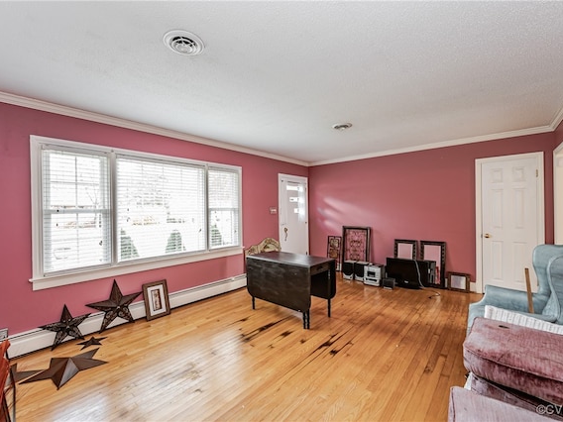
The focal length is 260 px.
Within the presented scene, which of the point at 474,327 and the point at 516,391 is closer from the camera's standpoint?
the point at 516,391

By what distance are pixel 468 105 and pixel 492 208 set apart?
1982mm

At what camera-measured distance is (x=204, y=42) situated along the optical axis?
1685 mm

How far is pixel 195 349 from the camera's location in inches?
99.9

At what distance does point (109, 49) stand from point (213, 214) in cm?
262

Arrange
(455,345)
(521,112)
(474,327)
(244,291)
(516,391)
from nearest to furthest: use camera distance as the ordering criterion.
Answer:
1. (516,391)
2. (474,327)
3. (455,345)
4. (521,112)
5. (244,291)

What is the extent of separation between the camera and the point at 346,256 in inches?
213

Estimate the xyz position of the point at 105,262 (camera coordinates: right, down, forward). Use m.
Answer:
(-2.01, 0.58, 3.01)

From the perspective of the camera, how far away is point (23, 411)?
1747mm

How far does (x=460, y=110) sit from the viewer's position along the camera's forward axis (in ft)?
9.60

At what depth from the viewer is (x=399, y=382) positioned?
2012mm

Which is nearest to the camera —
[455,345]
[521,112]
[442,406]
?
[442,406]

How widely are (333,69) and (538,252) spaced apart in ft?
7.63

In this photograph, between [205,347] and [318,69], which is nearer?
[318,69]

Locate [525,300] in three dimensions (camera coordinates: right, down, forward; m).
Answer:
(1.94, 0.71, 2.11)

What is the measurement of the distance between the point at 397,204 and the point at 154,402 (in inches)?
177

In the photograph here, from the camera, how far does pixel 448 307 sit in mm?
3522

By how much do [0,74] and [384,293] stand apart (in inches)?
194

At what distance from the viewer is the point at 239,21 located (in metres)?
1.51

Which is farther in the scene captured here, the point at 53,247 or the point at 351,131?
the point at 351,131

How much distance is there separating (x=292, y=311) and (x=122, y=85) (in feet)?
10.1

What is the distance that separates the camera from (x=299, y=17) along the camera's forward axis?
4.84 feet

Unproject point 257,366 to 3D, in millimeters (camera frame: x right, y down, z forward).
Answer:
(-207, 1316, 2242)
